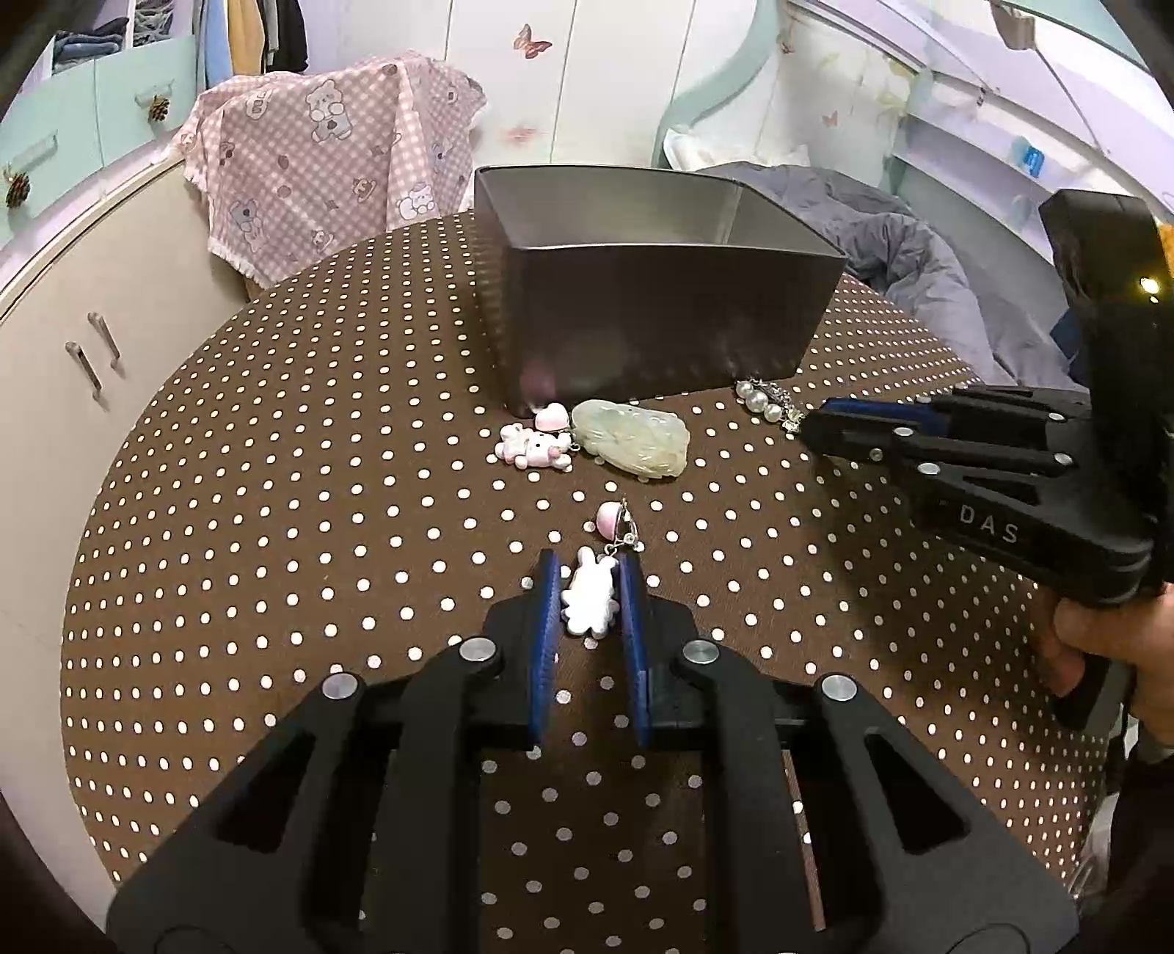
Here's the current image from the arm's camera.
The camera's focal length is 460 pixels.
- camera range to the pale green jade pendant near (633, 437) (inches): 6.1
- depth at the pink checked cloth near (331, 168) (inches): 25.0
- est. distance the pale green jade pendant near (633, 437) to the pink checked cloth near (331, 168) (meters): 0.886
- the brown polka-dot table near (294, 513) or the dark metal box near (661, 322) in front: brown polka-dot table
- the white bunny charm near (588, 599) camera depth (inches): 4.7
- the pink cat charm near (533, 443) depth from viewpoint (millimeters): 149
